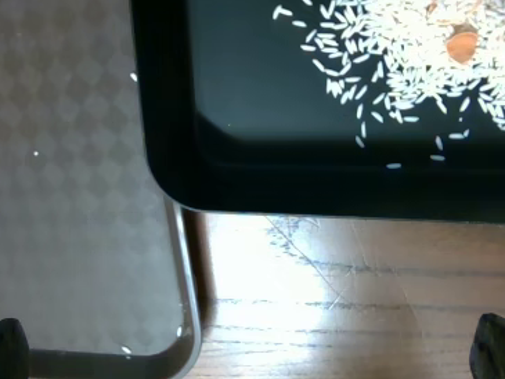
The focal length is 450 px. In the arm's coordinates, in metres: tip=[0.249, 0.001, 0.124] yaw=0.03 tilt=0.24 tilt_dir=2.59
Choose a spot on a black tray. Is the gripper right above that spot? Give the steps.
Black tray: at (252, 151)
Where the gripper would land: (293, 194)
Offset right in the image ≈ -0.023 m
Offset up in the image ≈ 0.015 m
Image right, in the arm's axes = (cos(yaw), sin(yaw)) = (cos(0.03), sin(0.03)) = (1.000, 0.030)
Image up, in the arm's axes = (-sin(yaw), cos(yaw)) = (-0.030, 1.000)
Move = offset right × image right + offset up × image up = -0.023 × (1.000, 0.030) + 0.015 × (-0.030, 1.000) = (-0.023, 0.014) m
Target = tip + move = (0.249, 0.001) + (-0.023, 0.014) = (0.226, 0.015) m
Length of the move = √((-0.023)² + 0.014²) = 0.027 m
Lined up (within 0.02 m)? 0.027 ≥ 0.02, so no
